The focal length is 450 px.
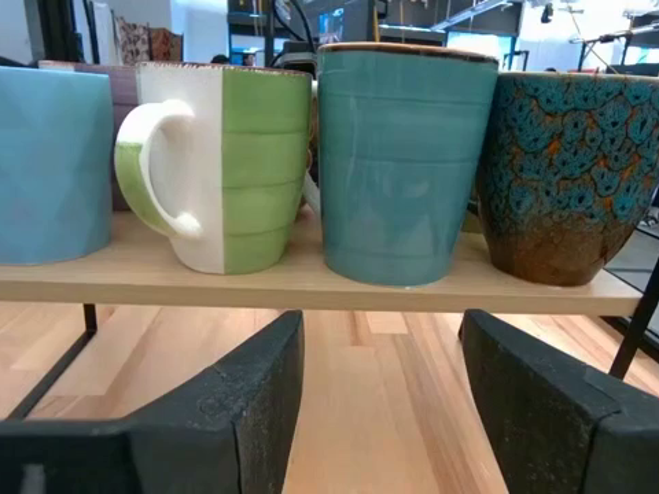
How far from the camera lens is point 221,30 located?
17.646ft

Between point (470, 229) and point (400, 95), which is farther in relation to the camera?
point (470, 229)

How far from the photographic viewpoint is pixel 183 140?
0.204 m

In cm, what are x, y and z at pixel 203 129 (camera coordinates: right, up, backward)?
(-5.6, 5.3, -20.3)

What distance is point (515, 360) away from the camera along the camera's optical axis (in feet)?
0.256

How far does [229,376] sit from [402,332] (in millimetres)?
410

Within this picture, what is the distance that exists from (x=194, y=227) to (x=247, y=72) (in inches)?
3.08

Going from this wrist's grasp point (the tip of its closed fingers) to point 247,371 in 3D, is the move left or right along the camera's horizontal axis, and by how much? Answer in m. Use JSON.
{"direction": "left", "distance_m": 0.028}

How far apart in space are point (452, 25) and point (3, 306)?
4827mm

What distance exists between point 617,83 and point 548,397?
185 millimetres

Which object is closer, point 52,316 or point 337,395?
point 337,395

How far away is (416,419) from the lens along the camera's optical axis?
1.118 feet

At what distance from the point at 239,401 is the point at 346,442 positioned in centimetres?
28.0

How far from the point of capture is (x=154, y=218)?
0.661ft

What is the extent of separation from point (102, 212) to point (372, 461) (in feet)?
0.772

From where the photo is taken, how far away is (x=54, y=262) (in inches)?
9.60

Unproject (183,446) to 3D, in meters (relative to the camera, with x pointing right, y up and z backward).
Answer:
(-0.014, -0.020, -0.044)

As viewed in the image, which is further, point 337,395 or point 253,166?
point 337,395

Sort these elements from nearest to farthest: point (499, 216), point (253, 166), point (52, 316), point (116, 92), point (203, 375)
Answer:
point (203, 375) → point (253, 166) → point (499, 216) → point (116, 92) → point (52, 316)

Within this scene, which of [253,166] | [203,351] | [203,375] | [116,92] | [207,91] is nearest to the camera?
[203,375]

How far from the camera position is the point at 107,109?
251 millimetres

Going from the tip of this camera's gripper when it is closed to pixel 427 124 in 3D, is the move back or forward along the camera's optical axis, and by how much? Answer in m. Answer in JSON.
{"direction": "forward", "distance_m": 0.098}

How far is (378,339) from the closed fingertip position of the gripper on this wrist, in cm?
35.1

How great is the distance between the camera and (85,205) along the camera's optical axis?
249 mm

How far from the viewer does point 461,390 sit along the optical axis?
37.8 centimetres

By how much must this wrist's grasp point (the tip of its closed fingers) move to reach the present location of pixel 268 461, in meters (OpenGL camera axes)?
(-0.025, -0.016, 0.035)

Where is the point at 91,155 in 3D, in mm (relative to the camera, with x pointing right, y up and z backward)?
(-128, 49, -243)
